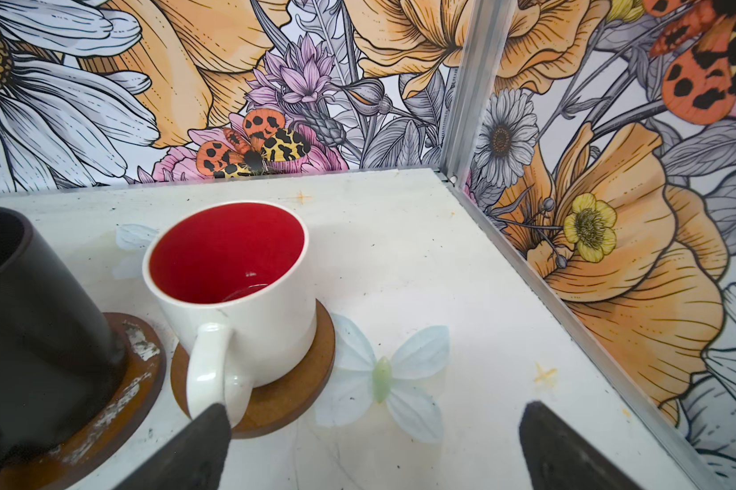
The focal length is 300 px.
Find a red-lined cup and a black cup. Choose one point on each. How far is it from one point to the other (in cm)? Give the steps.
Red-lined cup: at (234, 309), depth: about 13.8 cm
Black cup: at (27, 336), depth: about 13.1 cm
Offset across the image: about 9.0 cm
Depth offset = 13.8 - 13.1 = 0.7 cm
Straight-line distance = sqrt(offset across the image^2 + depth offset^2) = sqrt(9.0^2 + 0.7^2) = 9.0 cm
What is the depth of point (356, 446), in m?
0.183
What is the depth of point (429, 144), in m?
0.493
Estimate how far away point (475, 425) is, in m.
0.196
